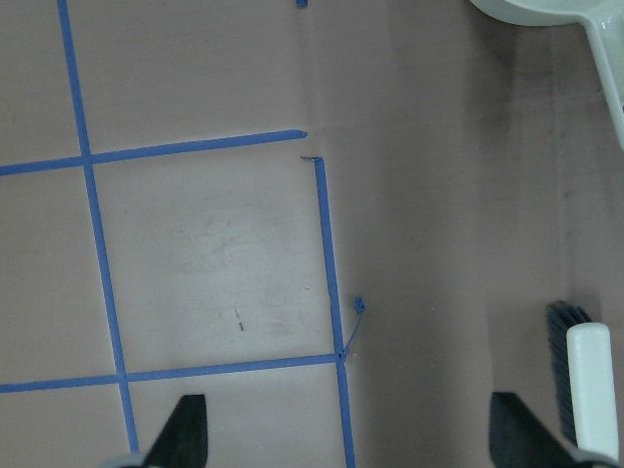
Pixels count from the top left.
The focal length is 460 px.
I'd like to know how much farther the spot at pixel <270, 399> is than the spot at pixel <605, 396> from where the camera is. about 7.6 centimeters
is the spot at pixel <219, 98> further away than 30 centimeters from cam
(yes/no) yes
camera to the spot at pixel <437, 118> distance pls about 46.7 centimeters
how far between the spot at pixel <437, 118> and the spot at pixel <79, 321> about 43.7 centimeters
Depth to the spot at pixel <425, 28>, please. about 45.9 centimeters
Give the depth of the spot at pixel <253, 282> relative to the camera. about 49.5 centimeters
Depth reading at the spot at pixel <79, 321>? about 50.9 centimeters
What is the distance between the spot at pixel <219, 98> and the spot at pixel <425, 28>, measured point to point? about 21.7 centimeters
